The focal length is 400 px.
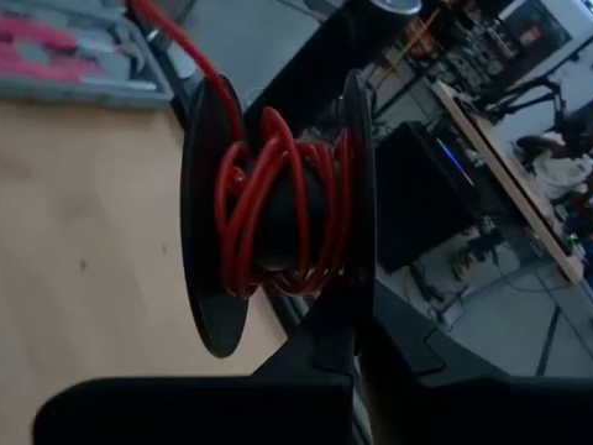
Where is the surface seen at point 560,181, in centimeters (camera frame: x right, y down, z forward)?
(186.9, -29.2, 273.7)

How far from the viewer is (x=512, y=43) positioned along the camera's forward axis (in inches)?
166.44

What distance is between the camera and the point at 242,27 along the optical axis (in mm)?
2668

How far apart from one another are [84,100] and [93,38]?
3.42 inches

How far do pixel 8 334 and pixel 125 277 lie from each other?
8.8cm

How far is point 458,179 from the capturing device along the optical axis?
2.043 meters

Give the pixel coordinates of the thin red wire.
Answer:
(282,186)

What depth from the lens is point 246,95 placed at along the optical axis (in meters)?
2.231

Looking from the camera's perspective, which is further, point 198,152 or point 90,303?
point 90,303

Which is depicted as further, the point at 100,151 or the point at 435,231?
the point at 435,231

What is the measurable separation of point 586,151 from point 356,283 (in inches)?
129.30

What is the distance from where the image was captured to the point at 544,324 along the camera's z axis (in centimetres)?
345.9

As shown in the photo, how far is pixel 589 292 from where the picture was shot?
13.899 ft

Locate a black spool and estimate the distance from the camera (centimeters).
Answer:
(276, 211), 10.6 centimeters

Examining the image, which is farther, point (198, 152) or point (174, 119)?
point (174, 119)

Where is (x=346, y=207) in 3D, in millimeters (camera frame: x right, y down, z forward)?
(12, -4, 99)

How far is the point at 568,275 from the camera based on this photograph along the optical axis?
72.14 inches

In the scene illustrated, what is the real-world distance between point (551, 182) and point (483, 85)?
6.875 feet

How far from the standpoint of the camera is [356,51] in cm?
84.9
